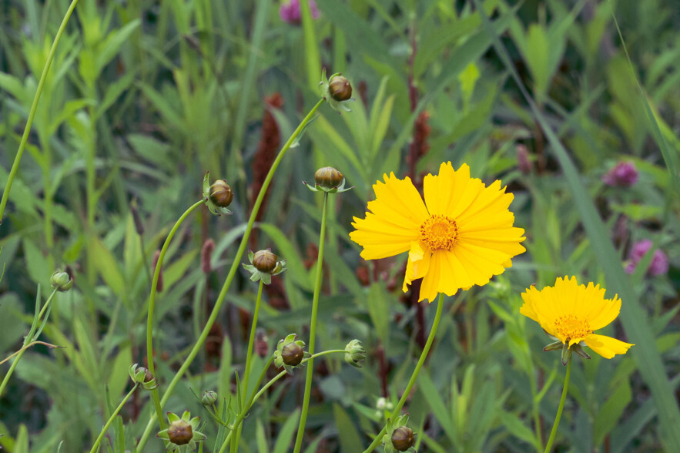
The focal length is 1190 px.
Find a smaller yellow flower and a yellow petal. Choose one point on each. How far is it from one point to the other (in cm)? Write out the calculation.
Smaller yellow flower: at (575, 317), depth ≈ 38.6 cm
Yellow petal: at (606, 345), depth ≈ 38.9 cm
Gap in the image plane ≈ 1.4 cm
Depth gap = 38.9 - 38.6 = 0.3 cm
Total distance = sqrt(gap in the image plane^2 + depth gap^2) = sqrt(1.4^2 + 0.3^2) = 1.4 cm
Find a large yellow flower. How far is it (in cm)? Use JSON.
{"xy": [441, 229], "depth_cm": 39.0}
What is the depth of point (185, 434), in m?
0.36
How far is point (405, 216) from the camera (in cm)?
38.6
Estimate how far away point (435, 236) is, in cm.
39.0
